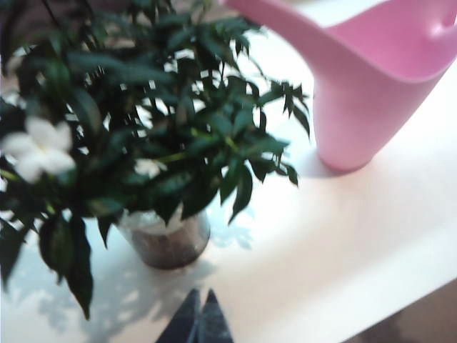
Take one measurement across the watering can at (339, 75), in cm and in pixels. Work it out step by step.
True size ~ 19.6 cm
Opposite edges: (339, 23), (339, 169)
Size in pixels = 169 - 23 = 146 px
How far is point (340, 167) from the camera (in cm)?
46.9
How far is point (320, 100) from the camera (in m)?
0.37
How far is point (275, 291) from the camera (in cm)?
38.3
